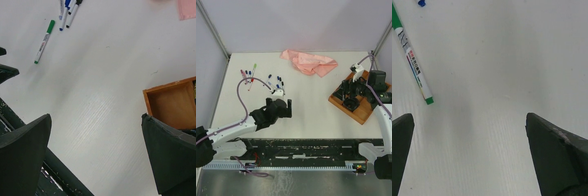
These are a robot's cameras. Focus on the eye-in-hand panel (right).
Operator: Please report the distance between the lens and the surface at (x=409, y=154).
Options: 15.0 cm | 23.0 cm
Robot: 23.0 cm
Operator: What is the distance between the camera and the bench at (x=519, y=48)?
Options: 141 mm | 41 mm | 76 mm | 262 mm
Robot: 262 mm
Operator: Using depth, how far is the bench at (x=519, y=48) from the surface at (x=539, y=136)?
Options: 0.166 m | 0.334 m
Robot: 0.166 m
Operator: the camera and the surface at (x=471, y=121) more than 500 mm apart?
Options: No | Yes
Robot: No
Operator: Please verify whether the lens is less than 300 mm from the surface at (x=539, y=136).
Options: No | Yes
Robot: Yes
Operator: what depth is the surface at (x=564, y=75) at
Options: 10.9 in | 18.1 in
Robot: 10.9 in
